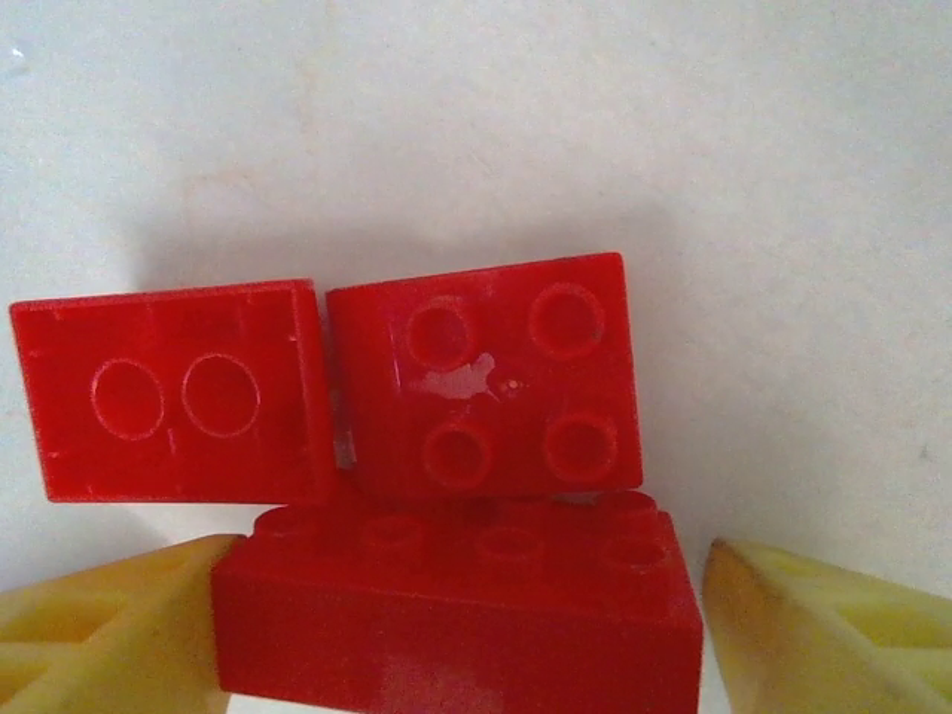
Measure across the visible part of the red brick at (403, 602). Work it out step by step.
True size ≈ 6.2 cm
Opposite edges: (213, 602), (695, 602)
Apparent size = 695 - 213 = 482 px
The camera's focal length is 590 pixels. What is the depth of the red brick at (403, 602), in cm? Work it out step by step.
Distance from the camera = focal length * true size / apparent size = 590 * 6.2 / 482 = 7.6 cm
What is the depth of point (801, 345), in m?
0.087
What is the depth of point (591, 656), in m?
0.068
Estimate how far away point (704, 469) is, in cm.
9.3
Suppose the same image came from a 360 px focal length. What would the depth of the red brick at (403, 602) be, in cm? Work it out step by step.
Distance from the camera = focal length * true size / apparent size = 360 * 6.2 / 482 = 4.6 cm
